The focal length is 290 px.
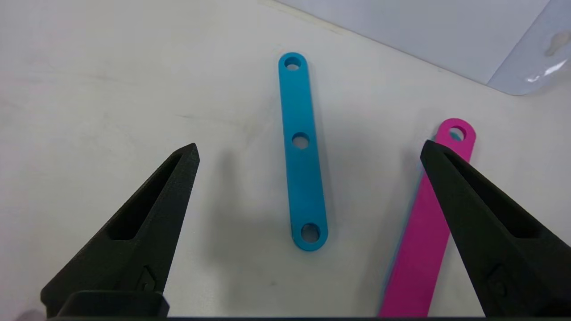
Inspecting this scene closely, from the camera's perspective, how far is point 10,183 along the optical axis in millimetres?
159

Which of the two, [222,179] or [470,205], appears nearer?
[470,205]

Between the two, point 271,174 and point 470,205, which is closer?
point 470,205

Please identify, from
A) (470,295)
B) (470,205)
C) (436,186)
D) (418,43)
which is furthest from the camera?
(418,43)

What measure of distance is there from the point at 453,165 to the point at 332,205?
0.227 feet

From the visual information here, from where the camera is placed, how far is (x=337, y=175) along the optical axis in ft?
0.538

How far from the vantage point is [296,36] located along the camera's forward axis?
0.194 m

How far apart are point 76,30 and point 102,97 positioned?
0.058 meters

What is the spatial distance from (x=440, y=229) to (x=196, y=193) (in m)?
0.128

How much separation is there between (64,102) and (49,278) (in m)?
0.102

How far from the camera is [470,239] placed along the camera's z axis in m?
0.091

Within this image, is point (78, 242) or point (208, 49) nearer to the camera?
point (78, 242)

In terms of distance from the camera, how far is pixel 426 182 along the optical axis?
151 millimetres

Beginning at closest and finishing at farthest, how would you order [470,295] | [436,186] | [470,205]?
[470,205], [436,186], [470,295]

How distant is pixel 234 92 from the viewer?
0.180 meters

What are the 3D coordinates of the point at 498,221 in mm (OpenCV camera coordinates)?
(58, 16, 80)

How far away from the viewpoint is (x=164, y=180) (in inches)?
4.04

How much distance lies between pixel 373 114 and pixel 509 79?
8.8 cm

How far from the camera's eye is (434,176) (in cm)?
11.3

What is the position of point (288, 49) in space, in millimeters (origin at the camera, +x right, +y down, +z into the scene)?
(0, -76, 190)

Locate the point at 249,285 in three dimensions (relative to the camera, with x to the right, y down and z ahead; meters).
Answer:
(-0.019, 0.060, 0.145)

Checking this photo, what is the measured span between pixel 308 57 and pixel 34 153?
0.565 ft

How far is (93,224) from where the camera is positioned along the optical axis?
15.3 cm
